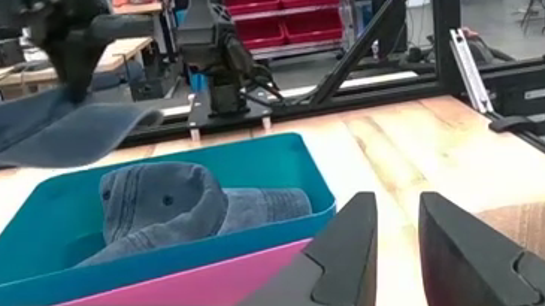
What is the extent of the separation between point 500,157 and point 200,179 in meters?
0.35

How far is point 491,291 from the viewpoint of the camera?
0.201ft

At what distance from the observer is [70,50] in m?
0.52

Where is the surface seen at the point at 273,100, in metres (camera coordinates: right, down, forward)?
(0.006, -0.088, 0.819)

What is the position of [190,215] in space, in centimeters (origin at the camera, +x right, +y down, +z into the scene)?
(-6.4, 5.0, 40.9)

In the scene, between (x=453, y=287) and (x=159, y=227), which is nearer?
(x=453, y=287)

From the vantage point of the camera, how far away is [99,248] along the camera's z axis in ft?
1.66

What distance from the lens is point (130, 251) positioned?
14.99 inches

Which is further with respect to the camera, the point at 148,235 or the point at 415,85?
the point at 415,85

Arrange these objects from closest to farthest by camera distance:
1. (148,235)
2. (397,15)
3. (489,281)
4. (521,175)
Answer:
(489,281) < (148,235) < (521,175) < (397,15)

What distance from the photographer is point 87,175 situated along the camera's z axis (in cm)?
51.1

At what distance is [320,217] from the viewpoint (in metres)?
0.36

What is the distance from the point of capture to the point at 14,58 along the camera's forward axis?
232.9 cm

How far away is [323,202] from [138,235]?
0.15 meters

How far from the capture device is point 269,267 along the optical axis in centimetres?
33.3

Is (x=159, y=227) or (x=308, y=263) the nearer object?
(x=308, y=263)

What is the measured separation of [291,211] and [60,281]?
0.17 meters

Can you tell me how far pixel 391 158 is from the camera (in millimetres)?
591

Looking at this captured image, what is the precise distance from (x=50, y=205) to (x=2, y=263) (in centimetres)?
9.7

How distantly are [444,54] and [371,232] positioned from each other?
0.75 metres

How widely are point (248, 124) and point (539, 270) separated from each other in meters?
0.73

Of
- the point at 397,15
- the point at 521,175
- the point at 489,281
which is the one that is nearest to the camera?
the point at 489,281

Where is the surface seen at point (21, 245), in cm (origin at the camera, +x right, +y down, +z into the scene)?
(-20.1, 7.5, 43.7)
